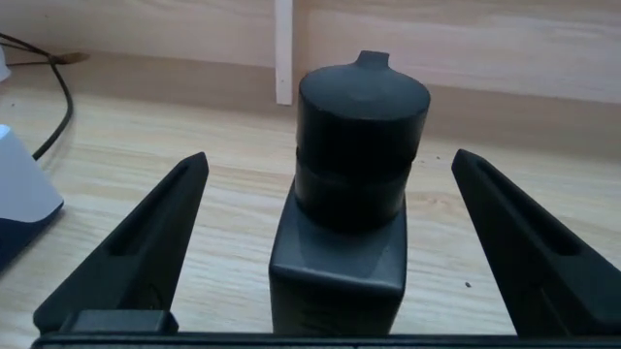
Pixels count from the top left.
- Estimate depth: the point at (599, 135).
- 33 centimetres
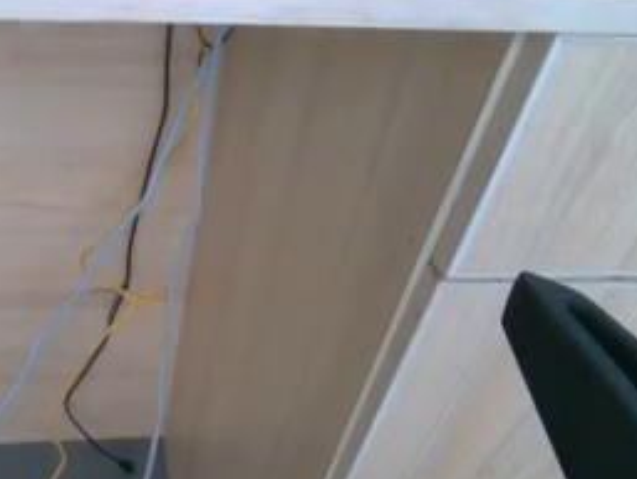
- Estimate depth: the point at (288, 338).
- 65 centimetres
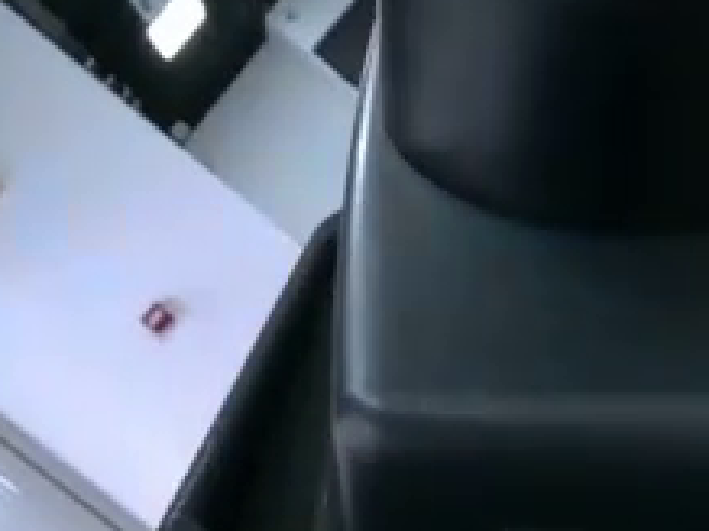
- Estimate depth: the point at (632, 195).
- 7 centimetres
